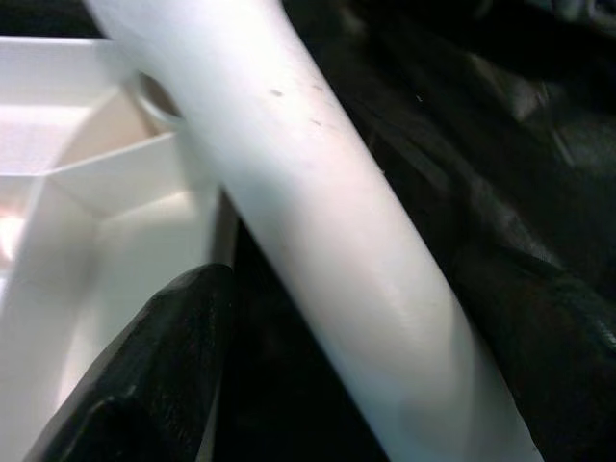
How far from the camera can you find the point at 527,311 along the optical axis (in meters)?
0.074

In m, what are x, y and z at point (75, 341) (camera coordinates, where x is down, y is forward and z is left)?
(0.034, 0.118, 0.073)

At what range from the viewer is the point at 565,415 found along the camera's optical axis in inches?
2.49

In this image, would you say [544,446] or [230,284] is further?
[230,284]

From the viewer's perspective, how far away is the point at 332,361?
8.7 centimetres

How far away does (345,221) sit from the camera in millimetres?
79

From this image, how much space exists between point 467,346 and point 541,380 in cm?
1.5

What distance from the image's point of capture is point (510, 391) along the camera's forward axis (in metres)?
0.078

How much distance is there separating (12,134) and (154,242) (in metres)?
0.065

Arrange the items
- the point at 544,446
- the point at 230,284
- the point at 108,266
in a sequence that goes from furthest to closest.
the point at 108,266 → the point at 230,284 → the point at 544,446

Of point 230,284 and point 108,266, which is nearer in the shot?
point 230,284

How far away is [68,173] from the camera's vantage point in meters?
0.114

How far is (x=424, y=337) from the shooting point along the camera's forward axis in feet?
0.255

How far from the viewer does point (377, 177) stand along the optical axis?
0.086 metres

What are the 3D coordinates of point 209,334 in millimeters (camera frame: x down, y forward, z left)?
(22, 80, 22)

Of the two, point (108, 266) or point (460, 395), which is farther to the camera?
point (108, 266)

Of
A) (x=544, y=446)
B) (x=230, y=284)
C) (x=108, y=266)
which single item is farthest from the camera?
(x=108, y=266)

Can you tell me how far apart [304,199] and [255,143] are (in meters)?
0.016

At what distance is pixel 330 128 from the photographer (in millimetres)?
82

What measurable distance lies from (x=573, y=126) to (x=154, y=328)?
0.163 m

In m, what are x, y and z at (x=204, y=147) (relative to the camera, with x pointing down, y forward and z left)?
(-0.019, 0.093, 0.026)

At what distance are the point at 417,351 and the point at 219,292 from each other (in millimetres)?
44
